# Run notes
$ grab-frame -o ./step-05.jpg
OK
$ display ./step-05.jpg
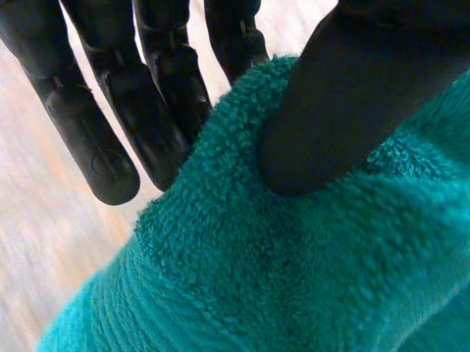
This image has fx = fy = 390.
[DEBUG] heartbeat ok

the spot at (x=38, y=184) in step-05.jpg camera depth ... 59.3 centimetres.
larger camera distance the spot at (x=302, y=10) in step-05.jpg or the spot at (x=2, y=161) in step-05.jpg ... The spot at (x=302, y=10) in step-05.jpg.
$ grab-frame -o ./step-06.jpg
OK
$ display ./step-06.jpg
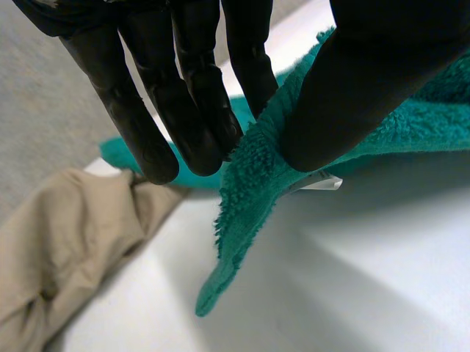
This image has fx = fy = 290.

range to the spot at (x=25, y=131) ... 53.8 centimetres.
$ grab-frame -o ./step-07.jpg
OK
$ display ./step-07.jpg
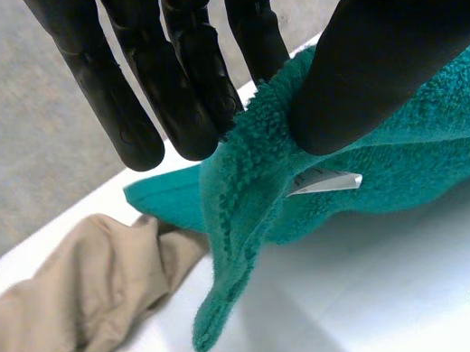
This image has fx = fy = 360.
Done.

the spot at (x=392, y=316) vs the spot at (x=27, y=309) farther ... The spot at (x=27, y=309).
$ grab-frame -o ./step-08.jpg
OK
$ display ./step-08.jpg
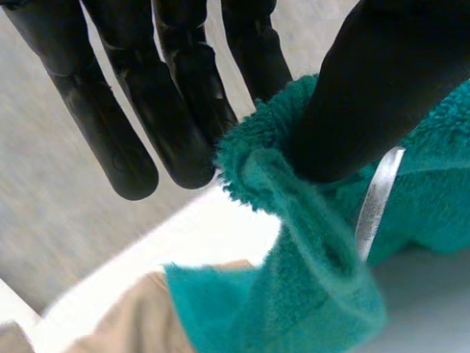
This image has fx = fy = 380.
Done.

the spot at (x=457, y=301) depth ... 27.5 centimetres.
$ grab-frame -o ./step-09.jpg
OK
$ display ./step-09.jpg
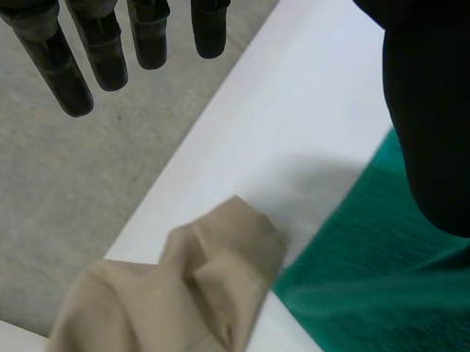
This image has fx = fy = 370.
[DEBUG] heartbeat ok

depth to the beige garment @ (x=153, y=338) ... 19.0 centimetres.
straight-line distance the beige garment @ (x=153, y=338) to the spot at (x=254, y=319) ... 5.8 centimetres.
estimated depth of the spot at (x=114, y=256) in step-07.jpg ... 32.8 centimetres.
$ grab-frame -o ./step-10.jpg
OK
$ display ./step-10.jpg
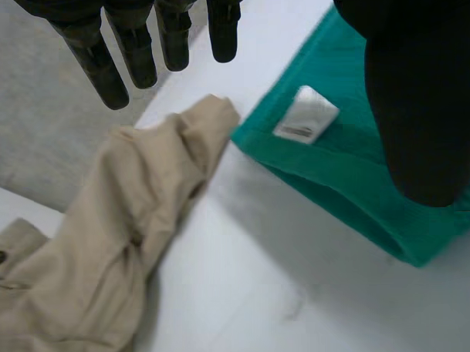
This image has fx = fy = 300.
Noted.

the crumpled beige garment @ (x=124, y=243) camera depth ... 23.2 centimetres.
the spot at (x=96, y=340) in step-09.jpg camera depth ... 20.3 centimetres.
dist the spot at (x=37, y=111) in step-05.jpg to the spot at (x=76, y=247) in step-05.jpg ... 23.3 centimetres.
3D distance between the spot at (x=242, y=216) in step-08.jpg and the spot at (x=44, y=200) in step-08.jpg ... 35.8 centimetres.
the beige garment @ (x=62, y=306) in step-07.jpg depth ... 27.8 centimetres.
